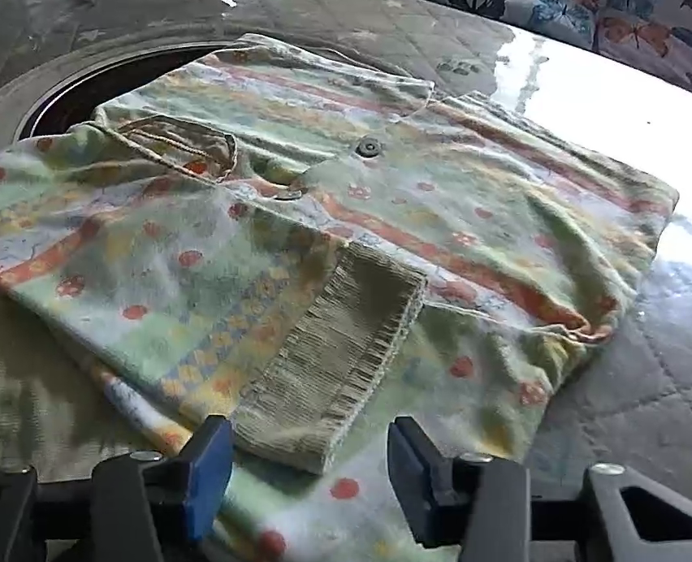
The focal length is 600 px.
* **Euclidean distance the ribbed cuff located at (334, 365) to the spot at pixel (75, 50) (meters):** 0.364
* **estimated 3D distance, the spot at pixel (482, 301) to the spot at pixel (79, 40) (meters):** 0.394
* **the spot at pixel (430, 51) camera distance (meters):** 0.466
* **distance camera to the ribbed cuff located at (334, 365) (meters):** 0.209
* **depth of the spot at pixel (508, 341) (meters):** 0.216
* **nearest pick (the spot at pixel (144, 227), the spot at pixel (79, 40)):** spot at pixel (144, 227)
* **estimated depth of the spot at pixel (192, 278) (meters):** 0.226
